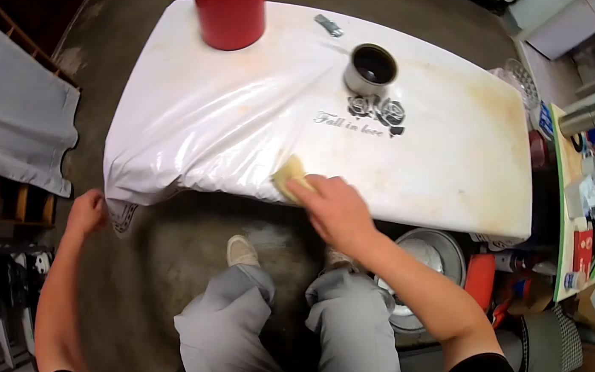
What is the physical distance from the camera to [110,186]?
1.529 feet

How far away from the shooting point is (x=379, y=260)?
36.6 centimetres

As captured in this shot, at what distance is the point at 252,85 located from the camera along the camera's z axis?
1.568 feet

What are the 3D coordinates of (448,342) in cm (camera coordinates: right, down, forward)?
(22.9, 23.8, 30.1)

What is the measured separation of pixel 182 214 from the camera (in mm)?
900

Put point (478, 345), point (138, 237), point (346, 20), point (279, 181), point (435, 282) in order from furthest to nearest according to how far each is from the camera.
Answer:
point (138, 237), point (346, 20), point (279, 181), point (435, 282), point (478, 345)

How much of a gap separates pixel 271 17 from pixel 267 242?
692 mm

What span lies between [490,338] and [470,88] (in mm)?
575

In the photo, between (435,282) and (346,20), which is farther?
(346,20)

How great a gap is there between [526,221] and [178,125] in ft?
2.854

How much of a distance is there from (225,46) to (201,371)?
1.963 feet

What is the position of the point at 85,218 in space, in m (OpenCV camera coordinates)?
(-0.398, 0.058, 0.371)

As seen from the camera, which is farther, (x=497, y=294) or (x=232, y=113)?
(x=497, y=294)

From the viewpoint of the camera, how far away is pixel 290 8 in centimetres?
50.9

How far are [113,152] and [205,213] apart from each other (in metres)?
0.488

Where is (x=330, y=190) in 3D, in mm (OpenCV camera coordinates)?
(51, 7, 412)

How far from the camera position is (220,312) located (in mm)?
385

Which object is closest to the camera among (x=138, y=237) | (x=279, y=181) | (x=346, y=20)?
(x=279, y=181)

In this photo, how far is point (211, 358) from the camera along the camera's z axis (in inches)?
13.48

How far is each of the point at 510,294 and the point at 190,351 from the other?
119.2cm

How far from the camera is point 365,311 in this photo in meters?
0.376

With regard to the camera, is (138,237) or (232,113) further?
(138,237)

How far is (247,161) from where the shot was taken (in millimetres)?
465
